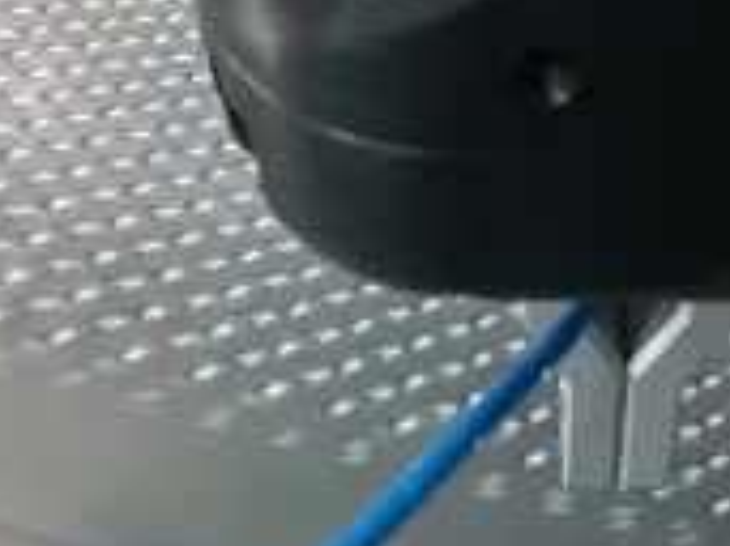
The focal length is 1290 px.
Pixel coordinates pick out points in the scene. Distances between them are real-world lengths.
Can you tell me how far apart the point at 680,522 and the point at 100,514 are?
0.163 m

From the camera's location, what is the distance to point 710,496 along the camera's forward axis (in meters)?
0.380

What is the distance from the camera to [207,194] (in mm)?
448

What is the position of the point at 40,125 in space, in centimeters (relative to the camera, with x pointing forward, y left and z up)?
(45.9, 10.7, 4.8)

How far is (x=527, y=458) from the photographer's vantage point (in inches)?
14.93

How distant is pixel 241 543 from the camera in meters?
0.329

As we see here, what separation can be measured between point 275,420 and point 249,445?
13mm

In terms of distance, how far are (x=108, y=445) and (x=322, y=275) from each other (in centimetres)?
10.5

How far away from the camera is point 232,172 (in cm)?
46.1

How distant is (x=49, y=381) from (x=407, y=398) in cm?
10.0

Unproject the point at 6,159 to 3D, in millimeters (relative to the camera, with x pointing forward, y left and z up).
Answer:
(441, 114, 35)

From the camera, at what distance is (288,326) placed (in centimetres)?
40.1

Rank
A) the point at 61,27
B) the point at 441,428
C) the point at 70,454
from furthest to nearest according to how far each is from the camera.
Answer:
the point at 61,27
the point at 441,428
the point at 70,454

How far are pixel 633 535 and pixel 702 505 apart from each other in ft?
0.096

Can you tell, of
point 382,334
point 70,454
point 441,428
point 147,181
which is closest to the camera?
point 70,454

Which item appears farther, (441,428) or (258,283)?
(258,283)

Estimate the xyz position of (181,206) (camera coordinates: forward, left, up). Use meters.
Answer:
(0.439, 0.059, 0.021)

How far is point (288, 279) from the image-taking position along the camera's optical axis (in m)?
0.421

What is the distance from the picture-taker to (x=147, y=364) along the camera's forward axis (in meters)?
0.375

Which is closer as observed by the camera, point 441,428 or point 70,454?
point 70,454

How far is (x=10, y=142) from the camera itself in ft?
1.464

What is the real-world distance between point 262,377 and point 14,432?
71 mm
